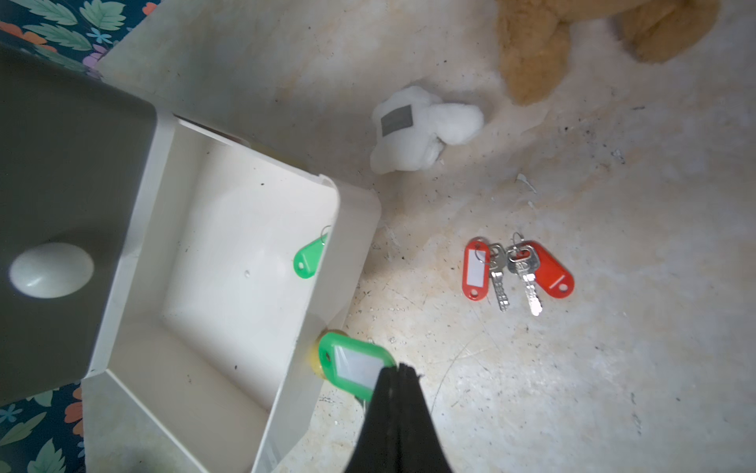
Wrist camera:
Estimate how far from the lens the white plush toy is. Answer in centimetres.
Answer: 21.8 centimetres
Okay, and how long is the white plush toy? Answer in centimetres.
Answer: 8.9 centimetres
